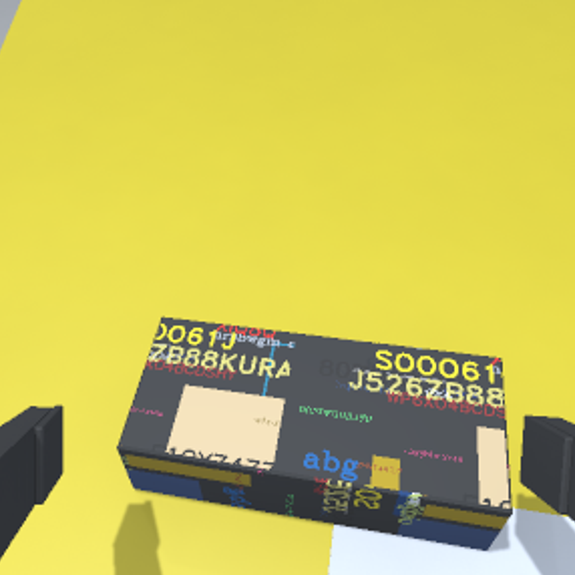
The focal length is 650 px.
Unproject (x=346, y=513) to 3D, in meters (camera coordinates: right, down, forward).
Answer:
(0.016, 0.063, 0.182)

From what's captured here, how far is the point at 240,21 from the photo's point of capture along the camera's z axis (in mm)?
392

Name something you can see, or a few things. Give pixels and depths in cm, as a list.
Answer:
- box (324,431): 17.9 cm

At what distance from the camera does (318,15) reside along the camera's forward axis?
0.395 meters

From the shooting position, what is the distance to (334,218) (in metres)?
0.278

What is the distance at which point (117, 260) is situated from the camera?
0.262 metres

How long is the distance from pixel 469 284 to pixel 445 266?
0.039ft

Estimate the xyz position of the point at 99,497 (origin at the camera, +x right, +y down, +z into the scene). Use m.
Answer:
(-0.058, 0.065, 0.195)

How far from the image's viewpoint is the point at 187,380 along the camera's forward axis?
0.621ft

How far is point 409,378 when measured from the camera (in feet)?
0.625

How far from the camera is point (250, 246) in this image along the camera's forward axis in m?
0.267

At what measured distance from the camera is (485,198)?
286 millimetres
